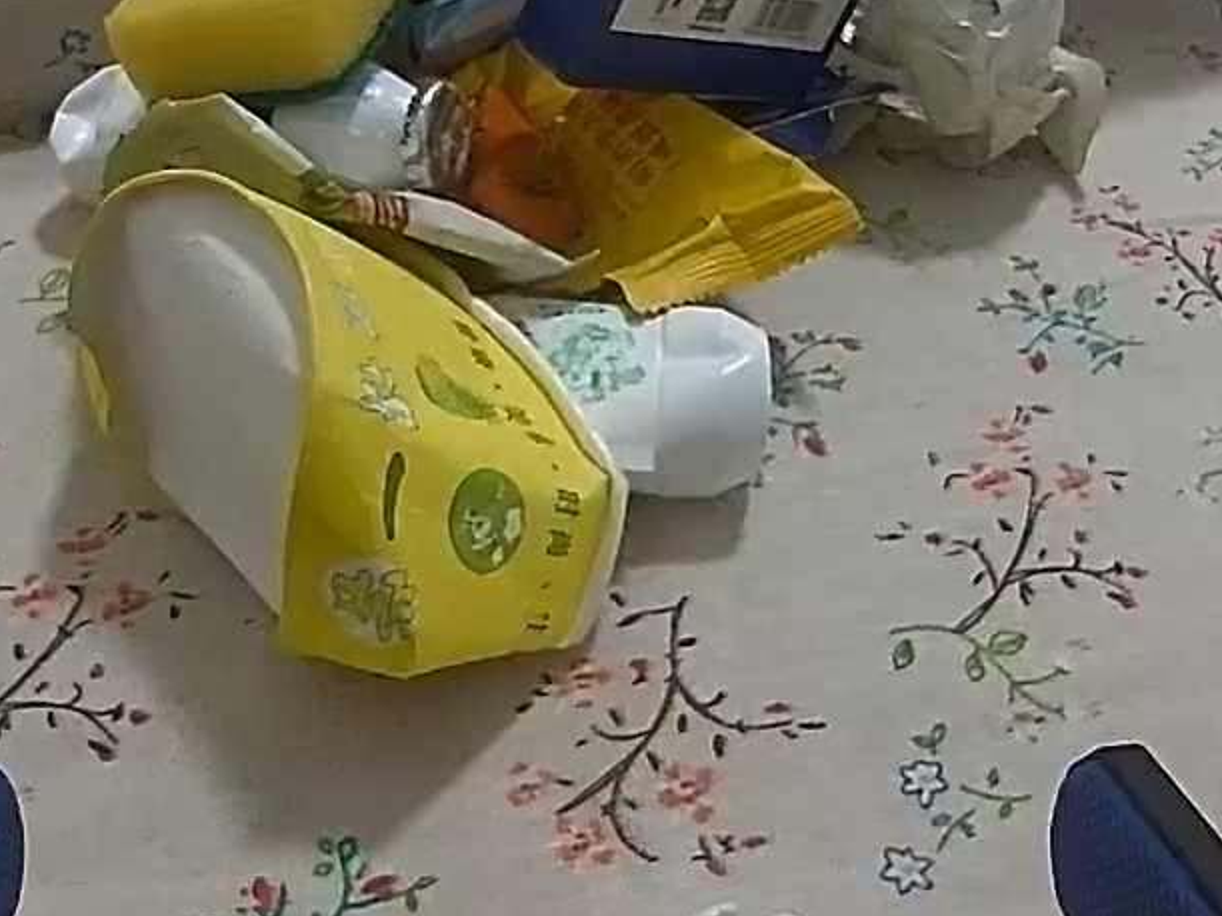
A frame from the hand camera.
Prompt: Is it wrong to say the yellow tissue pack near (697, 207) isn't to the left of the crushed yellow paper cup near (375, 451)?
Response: No

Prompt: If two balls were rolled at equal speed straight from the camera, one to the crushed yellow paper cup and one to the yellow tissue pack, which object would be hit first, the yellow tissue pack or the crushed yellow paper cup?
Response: The crushed yellow paper cup

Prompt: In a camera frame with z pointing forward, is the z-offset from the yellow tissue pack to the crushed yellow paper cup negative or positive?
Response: Negative

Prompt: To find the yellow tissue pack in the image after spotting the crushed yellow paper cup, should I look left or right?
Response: Right

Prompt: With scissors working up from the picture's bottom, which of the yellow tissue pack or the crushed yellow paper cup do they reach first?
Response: The crushed yellow paper cup

